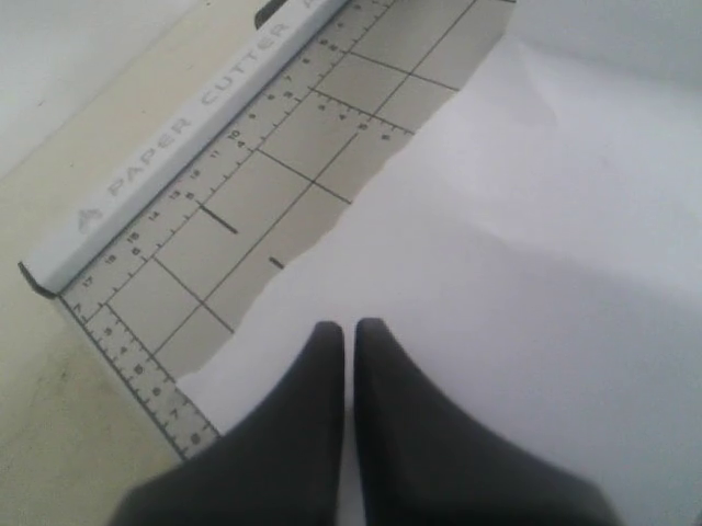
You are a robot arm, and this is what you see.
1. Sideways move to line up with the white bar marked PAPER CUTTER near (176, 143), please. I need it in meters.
0.058 m to the left.
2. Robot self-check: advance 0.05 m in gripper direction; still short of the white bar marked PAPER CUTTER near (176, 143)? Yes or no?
Yes.
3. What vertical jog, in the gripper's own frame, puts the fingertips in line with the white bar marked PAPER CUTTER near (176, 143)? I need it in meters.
0.035 m up.
